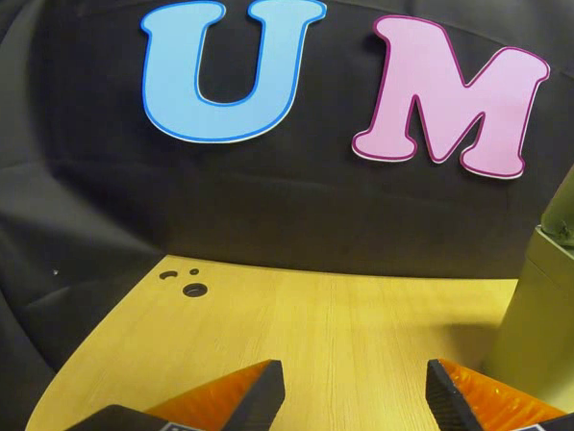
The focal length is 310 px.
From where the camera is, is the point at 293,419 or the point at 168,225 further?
the point at 168,225

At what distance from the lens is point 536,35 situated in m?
0.36

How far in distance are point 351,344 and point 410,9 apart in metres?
0.69

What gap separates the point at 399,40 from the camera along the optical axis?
42.6 cm

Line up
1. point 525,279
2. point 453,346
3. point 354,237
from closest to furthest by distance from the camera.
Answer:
1. point 525,279
2. point 453,346
3. point 354,237

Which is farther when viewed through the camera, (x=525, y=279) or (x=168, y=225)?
(x=168, y=225)

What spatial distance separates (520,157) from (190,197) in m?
0.69

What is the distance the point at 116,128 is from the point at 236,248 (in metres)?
0.41

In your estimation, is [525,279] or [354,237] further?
[354,237]

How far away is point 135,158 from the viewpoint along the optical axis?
0.59 meters

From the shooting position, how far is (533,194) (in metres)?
0.49

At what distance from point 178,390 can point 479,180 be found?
693 mm

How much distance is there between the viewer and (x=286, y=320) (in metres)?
0.57

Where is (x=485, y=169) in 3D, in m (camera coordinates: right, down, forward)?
(0.378, -0.107, 0.502)

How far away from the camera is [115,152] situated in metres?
0.59

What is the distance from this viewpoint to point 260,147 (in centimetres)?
55.5

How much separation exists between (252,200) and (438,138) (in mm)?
387

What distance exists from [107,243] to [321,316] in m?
0.57

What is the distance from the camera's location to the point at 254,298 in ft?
2.09

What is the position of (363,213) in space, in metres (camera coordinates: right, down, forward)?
(0.154, -0.006, 0.603)

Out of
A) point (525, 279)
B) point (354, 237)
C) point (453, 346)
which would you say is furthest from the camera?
point (354, 237)

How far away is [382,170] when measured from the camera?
54.9cm

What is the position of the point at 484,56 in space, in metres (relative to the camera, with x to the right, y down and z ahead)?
(0.338, -0.343, 0.407)
